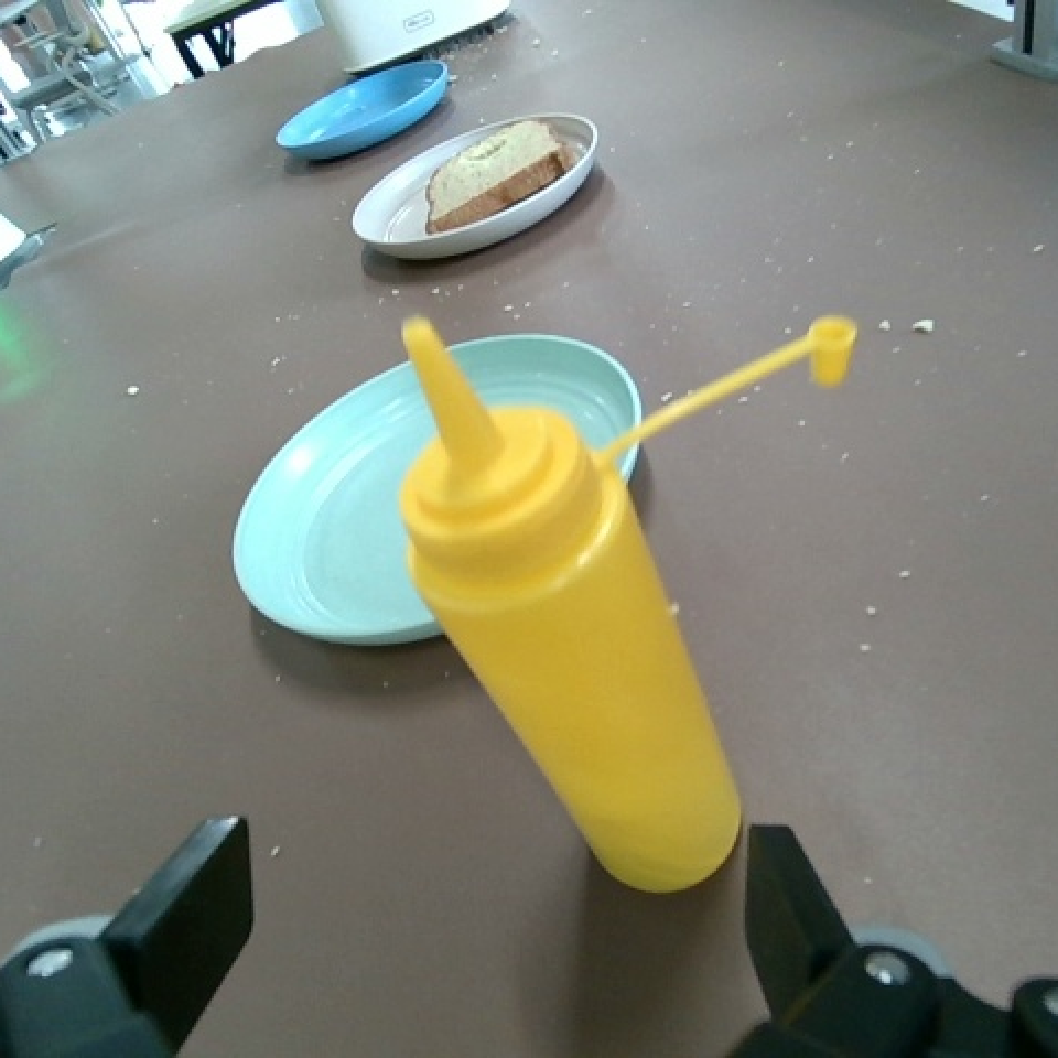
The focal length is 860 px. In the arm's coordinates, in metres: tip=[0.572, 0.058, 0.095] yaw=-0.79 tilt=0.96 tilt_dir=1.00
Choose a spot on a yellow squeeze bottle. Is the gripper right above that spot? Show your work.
Yellow squeeze bottle: pixel (530, 560)
Going straight down, the gripper lands at: (637, 1005)
Offset right in the image ~ 0.019 m (as if seen from straight overhead; perspective puts the point's pixel left of the landing spot)
Offset up in the image ~ 0.030 m
Image right, in the arm's axes = (cos(yaw), sin(yaw)) = (cos(-0.79), sin(-0.79)) = (0.704, -0.710)
Image up, in the arm's axes = (-sin(yaw), cos(yaw)) = (0.710, 0.704)
Move = offset right * image right + offset up * image up = 0.019 * (0.704, -0.710) + 0.030 * (0.710, 0.704) = (0.035, 0.008) m
Target = tip + move = (0.572, 0.058) + (0.035, 0.008) = (0.607, 0.066) m
Distance to move = sqrt(0.035**2 + 0.008**2) = 0.036 m
Lined up (within 0.02 m)? 0.036 >= 0.02, so no
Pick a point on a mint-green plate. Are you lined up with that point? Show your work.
Mint-green plate: pixel (320, 534)
Going straight down, the gripper lands at: (637, 1005)
Offset right in the image ~ -0.139 m
Offset up in the image ~ 0.224 m
Image right, in the arm's axes = (cos(yaw), sin(yaw)) = (cos(-0.79), sin(-0.79)) = (0.704, -0.710)
Image up, in the arm's axes = (-sin(yaw), cos(yaw)) = (0.710, 0.704)
Move = offset right * image right + offset up * image up = -0.139 * (0.704, -0.710) + 0.224 * (0.710, 0.704) = (0.061, 0.256) m
Target = tip + move = (0.572, 0.058) + (0.061, 0.256) = (0.633, 0.314) m
Distance to move = sqrt(0.061**2 + 0.256**2) = 0.263 m
Lined up (within 0.02 m)? 0.263 >= 0.02, so no
